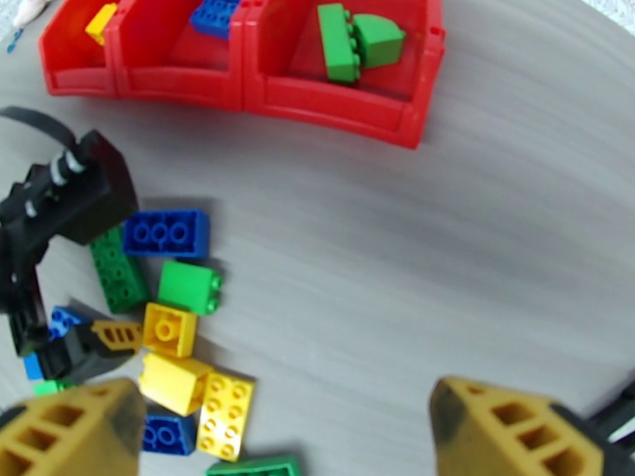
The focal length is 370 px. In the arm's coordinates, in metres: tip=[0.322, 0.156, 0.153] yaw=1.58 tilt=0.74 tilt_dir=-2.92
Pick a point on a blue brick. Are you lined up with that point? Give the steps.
Blue brick: at (158, 232)
Going straight down, the gripper lands at: (337, 349)
Offset right in the image ≈ -0.124 m
Offset up in the image ≈ 0.080 m
Image right, in the arm's axes = (cos(yaw), sin(yaw)) = (cos(1.58), sin(1.58)) = (-0.009, 1.000)
Image up, in the arm's axes = (-sin(yaw), cos(yaw)) = (-1.000, -0.009)
Move = offset right × image right + offset up × image up = -0.124 × (-0.009, 1.000) + 0.080 × (-1.000, -0.009) = (-0.079, -0.125) m
New position = tip + move = (0.322, 0.156) + (-0.079, -0.125) = (0.243, 0.031) m
Length of the move = √((-0.079)² + (-0.125)²) = 0.148 m
Lined up (within 0.02 m)? 0.148 ≥ 0.02, so no
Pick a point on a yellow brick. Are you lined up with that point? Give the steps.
Yellow brick: at (227, 393)
Going straight down, the gripper lands at: (337, 349)
Offset right in the image ≈ -0.073 m
Offset up in the image ≈ -0.031 m
Image right, in the arm's axes = (cos(yaw), sin(yaw)) = (cos(1.58), sin(1.58)) = (-0.009, 1.000)
Image up, in the arm's axes = (-sin(yaw), cos(yaw)) = (-1.000, -0.009)
Move = offset right × image right + offset up × image up = -0.073 × (-0.009, 1.000) + (-0.031) × (-1.000, -0.009) = (0.032, -0.073) m
New position = tip + move = (0.322, 0.156) + (0.032, -0.073) = (0.354, 0.083) m
Length of the move = √(0.032² + (-0.073)²) = 0.080 m
Lined up (within 0.02 m)? 0.080 ≥ 0.02, so no
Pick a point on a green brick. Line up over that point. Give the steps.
Green brick: at (124, 285)
Going straight down, the gripper lands at: (337, 349)
Offset right in the image ≈ -0.151 m
Offset up in the image ≈ 0.040 m
Image right, in the arm's axes = (cos(yaw), sin(yaw)) = (cos(1.58), sin(1.58)) = (-0.009, 1.000)
Image up, in the arm's axes = (-sin(yaw), cos(yaw)) = (-1.000, -0.009)
Move = offset right × image right + offset up × image up = -0.151 × (-0.009, 1.000) + 0.040 × (-1.000, -0.009) = (-0.039, -0.151) m
New position = tip + move = (0.322, 0.156) + (-0.039, -0.151) = (0.283, 0.005) m
Length of the move = √((-0.039)² + (-0.151)²) = 0.156 m
Lined up already (within 0.02 m)? 0.156 ≥ 0.02, so no
